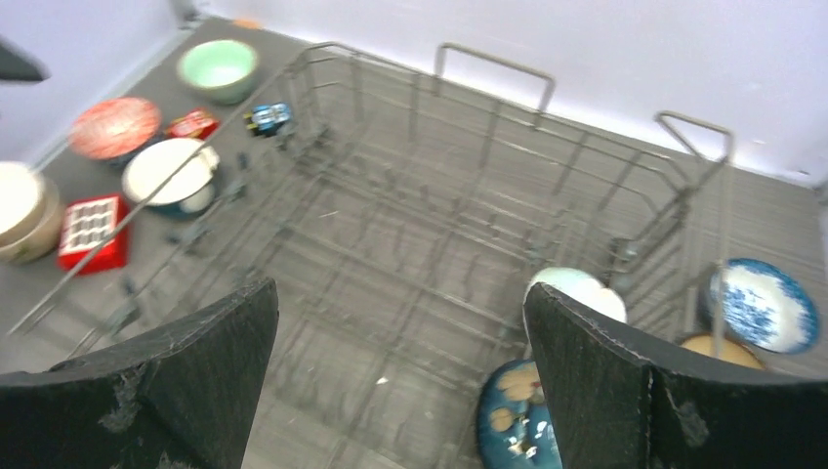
As far as I can tell, the small red toy at <193, 123> is 649 millimetres from the camera.
Between the dark blue bowl at <510, 420> and the pale bowl at <20, 210>, the one that lies farther from the camera is the pale bowl.
The small blue toy at <269, 115> has a width of 69 millimetres.
The nearer to the camera, of the mint green bowl at <217, 66> and the blue-white patterned bowl at <762, 305>, is the blue-white patterned bowl.
In reality, the pink-red bowl at <115, 127> is 124 millimetres wide.
